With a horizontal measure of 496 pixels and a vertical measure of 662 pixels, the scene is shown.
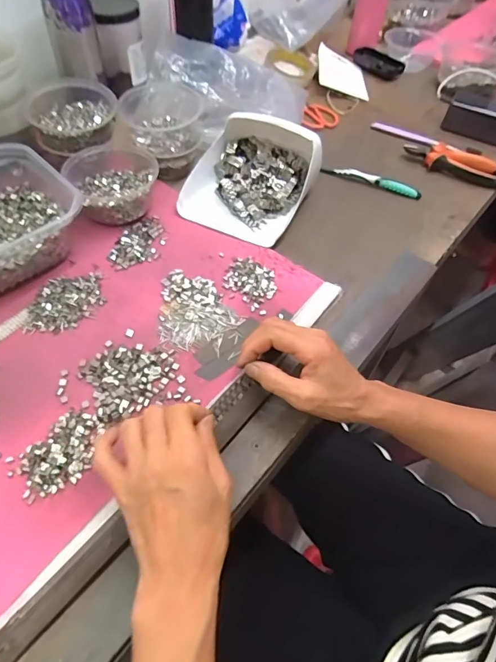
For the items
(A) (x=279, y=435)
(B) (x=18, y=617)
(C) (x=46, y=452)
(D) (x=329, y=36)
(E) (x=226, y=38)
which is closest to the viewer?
(B) (x=18, y=617)

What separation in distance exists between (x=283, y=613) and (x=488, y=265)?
1301mm

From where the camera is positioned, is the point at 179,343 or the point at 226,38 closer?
the point at 179,343

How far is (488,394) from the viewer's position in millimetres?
603

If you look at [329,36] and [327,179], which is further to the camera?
[329,36]

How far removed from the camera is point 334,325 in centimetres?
46.9

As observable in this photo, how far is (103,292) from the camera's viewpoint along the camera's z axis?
0.466 meters

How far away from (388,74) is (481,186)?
367mm

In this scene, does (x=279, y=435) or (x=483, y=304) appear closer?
(x=279, y=435)

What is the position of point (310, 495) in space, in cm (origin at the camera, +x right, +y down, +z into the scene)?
(7.8, 20.3, 54.1)

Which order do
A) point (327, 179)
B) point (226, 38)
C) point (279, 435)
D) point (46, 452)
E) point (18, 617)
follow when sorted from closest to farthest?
point (18, 617), point (46, 452), point (279, 435), point (327, 179), point (226, 38)

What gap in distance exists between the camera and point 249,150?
0.589 m

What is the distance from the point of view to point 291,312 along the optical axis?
467 mm

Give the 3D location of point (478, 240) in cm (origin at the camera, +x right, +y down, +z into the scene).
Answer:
(73.0, -29.0, 132.1)

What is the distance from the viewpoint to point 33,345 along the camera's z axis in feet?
1.395

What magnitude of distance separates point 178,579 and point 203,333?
231mm

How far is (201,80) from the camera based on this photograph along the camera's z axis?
618 mm

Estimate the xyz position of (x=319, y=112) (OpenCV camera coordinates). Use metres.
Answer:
(0.127, -0.392, 0.728)

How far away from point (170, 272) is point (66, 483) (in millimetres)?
243

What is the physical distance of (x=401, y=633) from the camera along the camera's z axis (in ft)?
1.305

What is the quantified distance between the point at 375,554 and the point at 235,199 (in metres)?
0.471

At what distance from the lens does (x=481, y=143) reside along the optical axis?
0.690m

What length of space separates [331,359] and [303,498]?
25.6 cm
